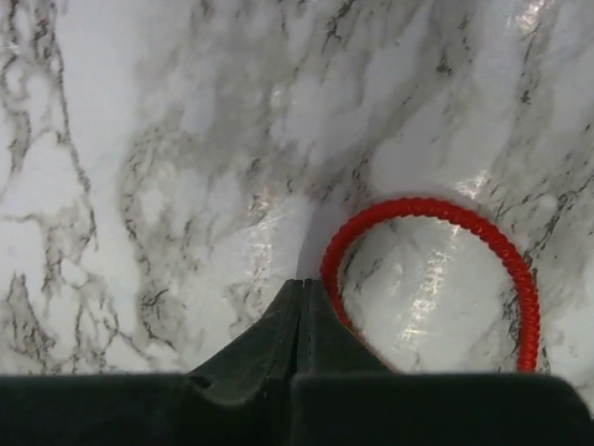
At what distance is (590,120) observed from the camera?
11.9 centimetres

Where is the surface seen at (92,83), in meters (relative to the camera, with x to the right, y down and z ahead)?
(-0.058, -0.039, 0.140)

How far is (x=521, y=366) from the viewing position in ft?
0.50

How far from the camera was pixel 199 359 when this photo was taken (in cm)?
18.1

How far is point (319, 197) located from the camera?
0.467 feet

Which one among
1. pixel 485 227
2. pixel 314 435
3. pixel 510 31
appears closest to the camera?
pixel 314 435

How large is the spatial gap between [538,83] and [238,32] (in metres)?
0.08

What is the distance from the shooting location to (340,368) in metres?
0.08

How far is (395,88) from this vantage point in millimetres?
125

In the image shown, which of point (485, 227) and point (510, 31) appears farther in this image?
point (485, 227)

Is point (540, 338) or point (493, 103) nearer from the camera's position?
point (493, 103)

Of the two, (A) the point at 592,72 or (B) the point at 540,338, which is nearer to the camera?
(A) the point at 592,72

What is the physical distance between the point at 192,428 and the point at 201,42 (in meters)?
0.11

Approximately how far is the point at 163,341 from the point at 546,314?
13.1cm

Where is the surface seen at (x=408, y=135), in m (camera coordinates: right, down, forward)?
(0.030, -0.023, 0.129)

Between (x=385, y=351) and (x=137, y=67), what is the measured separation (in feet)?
0.38

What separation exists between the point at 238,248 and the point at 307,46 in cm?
6.5

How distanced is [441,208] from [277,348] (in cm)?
6.7

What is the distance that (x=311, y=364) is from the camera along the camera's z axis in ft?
0.28

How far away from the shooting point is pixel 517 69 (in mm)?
117

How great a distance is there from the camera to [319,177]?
14.0 cm

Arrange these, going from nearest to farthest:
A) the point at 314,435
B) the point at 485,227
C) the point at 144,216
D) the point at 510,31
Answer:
the point at 314,435
the point at 510,31
the point at 485,227
the point at 144,216

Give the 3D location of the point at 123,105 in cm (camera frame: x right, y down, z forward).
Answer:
(-4.9, -3.3, 14.1)
